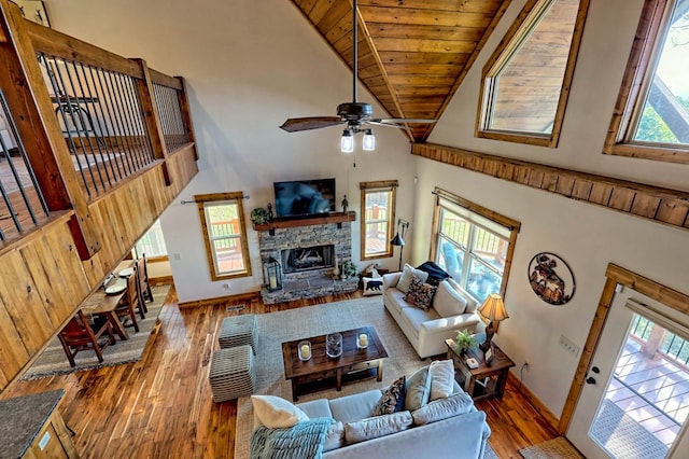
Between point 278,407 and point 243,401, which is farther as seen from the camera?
point 243,401

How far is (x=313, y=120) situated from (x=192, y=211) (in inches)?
160

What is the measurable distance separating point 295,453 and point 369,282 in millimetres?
4083

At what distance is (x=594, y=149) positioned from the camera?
2992mm

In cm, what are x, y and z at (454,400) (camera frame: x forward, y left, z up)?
(293, -103, -159)

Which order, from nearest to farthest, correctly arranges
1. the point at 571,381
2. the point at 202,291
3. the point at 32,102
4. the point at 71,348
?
the point at 32,102, the point at 571,381, the point at 71,348, the point at 202,291

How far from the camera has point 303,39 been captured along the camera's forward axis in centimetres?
517

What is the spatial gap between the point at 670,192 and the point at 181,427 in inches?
212

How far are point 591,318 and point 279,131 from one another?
5131mm

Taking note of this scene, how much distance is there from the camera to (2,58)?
4.20ft

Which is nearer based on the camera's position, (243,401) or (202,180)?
(243,401)

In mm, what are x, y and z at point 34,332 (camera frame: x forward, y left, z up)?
(1352, 1332, -443)

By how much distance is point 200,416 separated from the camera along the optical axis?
12.9ft

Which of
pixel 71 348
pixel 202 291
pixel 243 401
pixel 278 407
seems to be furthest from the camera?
pixel 202 291

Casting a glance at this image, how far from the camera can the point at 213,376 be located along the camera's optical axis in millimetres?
3900

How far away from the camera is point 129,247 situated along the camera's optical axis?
2273 millimetres

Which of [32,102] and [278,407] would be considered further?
[278,407]

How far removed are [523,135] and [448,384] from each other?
303cm

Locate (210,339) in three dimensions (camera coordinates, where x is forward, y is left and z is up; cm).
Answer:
(528, 225, -186)

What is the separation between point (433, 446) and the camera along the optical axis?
9.11 ft

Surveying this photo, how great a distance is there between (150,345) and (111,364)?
0.56m

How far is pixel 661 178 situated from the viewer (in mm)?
2514

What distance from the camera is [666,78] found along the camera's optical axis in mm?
2490
